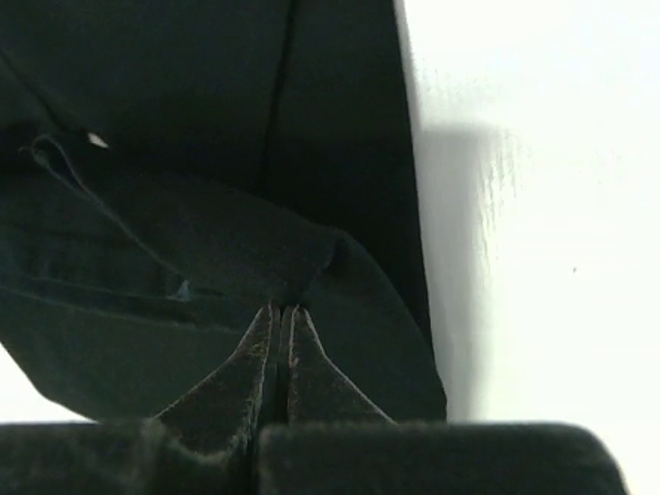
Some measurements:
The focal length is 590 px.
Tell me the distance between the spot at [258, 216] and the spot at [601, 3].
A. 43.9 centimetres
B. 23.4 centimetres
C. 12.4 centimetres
C.

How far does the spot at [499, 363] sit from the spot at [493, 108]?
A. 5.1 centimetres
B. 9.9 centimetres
B.

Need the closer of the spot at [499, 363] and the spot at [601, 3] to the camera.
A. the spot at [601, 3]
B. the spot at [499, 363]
A.

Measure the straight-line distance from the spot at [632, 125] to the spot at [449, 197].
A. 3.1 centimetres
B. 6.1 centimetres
B.

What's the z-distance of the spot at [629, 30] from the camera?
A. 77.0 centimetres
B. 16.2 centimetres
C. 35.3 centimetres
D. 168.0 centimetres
B.

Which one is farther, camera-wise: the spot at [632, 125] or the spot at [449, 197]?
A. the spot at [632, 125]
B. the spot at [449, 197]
B.

